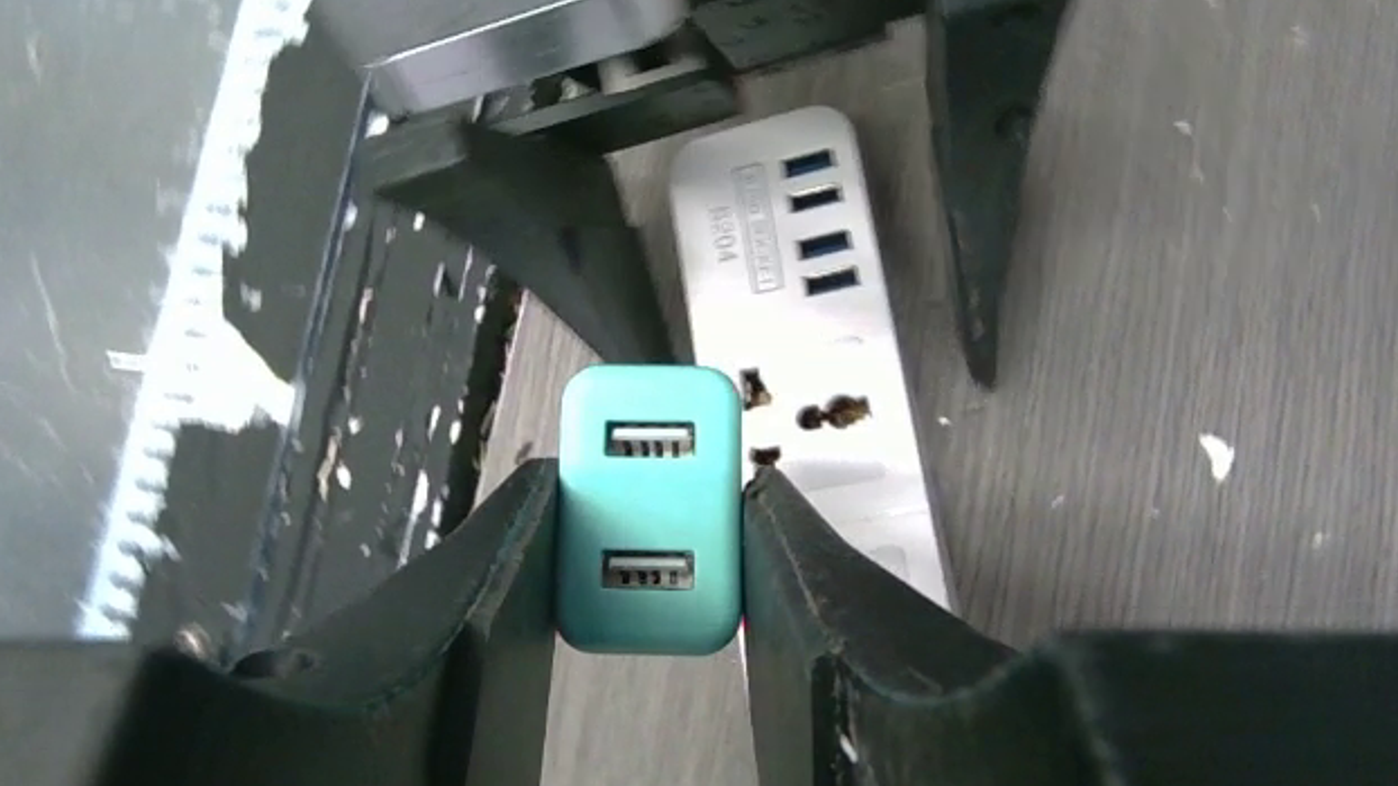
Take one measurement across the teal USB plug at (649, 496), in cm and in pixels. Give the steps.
True span: about 3.9 cm
Edge pixels: (649, 367), (649, 652)
Apparent span = 652 - 367 = 285 px
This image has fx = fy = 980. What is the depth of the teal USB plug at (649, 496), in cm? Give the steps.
Distance = focal length * true span / apparent span = 980 * 3.9 / 285 = 13.4 cm
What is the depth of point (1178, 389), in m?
0.232
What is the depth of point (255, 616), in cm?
30.5
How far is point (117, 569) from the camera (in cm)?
32.6
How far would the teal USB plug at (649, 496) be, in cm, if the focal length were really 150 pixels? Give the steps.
Distance = focal length * true span / apparent span = 150 * 3.9 / 285 = 2.1 cm
